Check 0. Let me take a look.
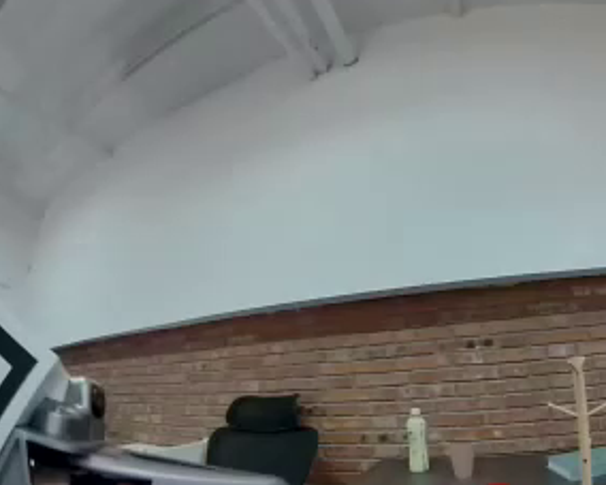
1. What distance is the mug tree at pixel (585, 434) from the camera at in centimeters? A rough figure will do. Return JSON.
{"value_cm": 37}
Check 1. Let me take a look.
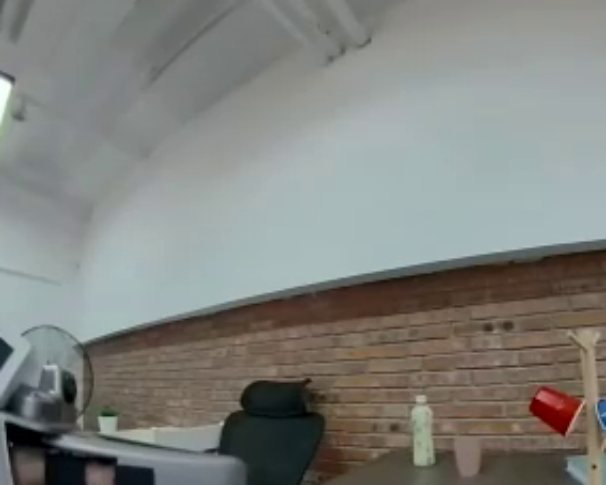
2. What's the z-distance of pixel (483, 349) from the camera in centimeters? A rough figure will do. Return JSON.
{"value_cm": 93}
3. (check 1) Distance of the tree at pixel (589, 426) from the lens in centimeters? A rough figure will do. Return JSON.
{"value_cm": 28}
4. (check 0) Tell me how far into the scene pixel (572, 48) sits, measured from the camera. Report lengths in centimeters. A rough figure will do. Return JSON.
{"value_cm": 122}
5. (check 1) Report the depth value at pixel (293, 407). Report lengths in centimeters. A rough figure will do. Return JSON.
{"value_cm": 119}
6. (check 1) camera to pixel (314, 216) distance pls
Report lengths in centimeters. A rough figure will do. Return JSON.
{"value_cm": 149}
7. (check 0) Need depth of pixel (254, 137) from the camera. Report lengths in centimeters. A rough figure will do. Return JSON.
{"value_cm": 201}
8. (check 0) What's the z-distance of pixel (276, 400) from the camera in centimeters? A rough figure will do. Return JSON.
{"value_cm": 128}
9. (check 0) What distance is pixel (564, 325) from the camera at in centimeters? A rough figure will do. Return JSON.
{"value_cm": 89}
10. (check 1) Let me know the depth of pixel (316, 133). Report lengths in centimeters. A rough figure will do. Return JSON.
{"value_cm": 171}
